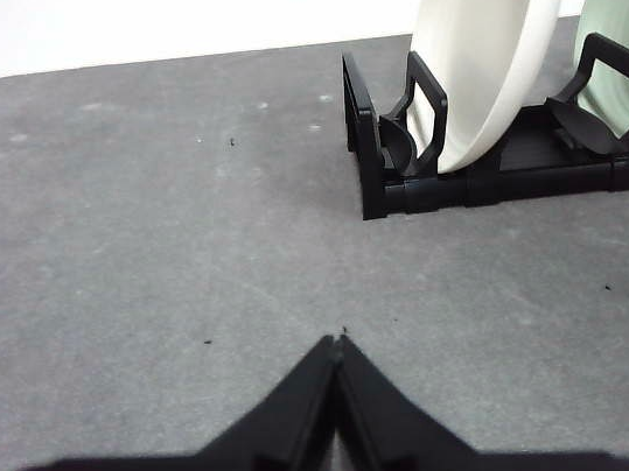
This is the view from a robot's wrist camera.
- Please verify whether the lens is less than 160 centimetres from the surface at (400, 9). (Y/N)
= Y
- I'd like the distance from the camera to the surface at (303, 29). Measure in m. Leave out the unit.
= 0.692
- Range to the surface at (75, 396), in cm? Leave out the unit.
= 26.2
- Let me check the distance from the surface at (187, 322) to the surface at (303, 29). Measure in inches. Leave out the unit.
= 20.0
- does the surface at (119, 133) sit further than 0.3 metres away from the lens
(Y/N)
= Y
